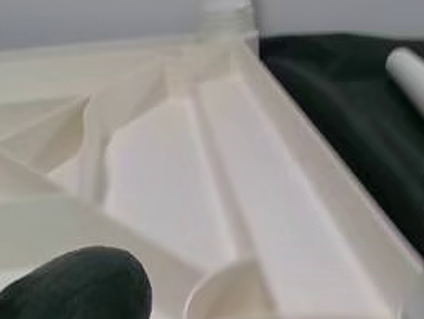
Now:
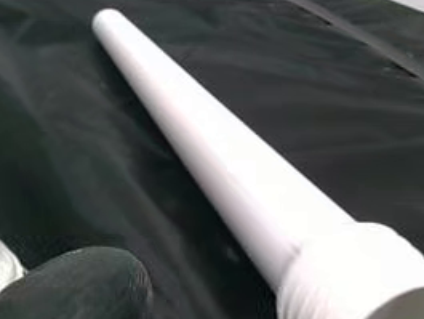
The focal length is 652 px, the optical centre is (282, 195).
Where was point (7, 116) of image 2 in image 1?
[344, 129]
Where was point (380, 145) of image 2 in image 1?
out of view
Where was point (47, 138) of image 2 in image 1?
[377, 146]
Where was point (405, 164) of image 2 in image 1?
out of view
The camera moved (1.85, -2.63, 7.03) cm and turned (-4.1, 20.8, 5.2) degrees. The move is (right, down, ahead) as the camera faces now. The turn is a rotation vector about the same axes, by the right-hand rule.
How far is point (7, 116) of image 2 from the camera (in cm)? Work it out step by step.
Match in image 1: (344, 129)
Lens distortion: small
Without the rotation = (344, 129) rotated by (4.1, -20.8, -5.2) degrees = (94, 83)
Disparity in x = 94 - 7 = 87 px
Pixels from centre = 94 - 282 = -188 px
Depth = (focal length · move right - pixels from centre · move ahead) / disparity = (652 · 1.85 - (-188) · 7.03) / 87 = (1206.2 - (-1321.64)) / 87 = 2527.84 / 87 = 29.1 cm
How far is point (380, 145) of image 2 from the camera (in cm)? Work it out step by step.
Match in image 1: out of view, so can't triangulate
Depth ≈ 32.8 cm
